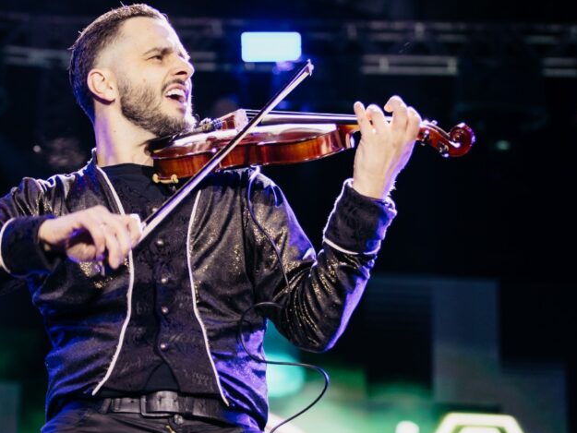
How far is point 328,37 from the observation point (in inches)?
278

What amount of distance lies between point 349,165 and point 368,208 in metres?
4.82

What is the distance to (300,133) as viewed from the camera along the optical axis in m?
2.88

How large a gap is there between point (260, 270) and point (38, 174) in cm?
467

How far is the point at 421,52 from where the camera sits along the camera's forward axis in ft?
24.5

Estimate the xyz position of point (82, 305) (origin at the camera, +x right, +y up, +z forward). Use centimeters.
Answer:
(-51, -22, 273)

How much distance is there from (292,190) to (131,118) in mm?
4521

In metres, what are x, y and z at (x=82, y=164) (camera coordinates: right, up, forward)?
(-1.31, 0.33, 6.96)

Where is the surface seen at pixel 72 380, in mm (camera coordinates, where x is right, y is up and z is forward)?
(-523, -398, 2641)

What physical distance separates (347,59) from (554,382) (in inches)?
103

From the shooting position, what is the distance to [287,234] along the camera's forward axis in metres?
2.89

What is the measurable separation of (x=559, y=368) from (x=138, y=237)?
5.84 m

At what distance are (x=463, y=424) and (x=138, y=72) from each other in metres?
4.88

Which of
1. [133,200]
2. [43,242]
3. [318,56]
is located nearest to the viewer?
[43,242]

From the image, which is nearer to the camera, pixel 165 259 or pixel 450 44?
pixel 165 259

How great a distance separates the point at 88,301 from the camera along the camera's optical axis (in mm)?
2730

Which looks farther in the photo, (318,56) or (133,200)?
(318,56)

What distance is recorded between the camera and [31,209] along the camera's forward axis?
2.91m

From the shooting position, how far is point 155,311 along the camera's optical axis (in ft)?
8.83

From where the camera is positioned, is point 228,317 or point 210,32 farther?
point 210,32

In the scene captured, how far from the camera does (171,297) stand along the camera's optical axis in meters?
2.71

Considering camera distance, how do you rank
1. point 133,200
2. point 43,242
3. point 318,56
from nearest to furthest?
point 43,242 < point 133,200 < point 318,56

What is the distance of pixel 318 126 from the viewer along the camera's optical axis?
2.88m
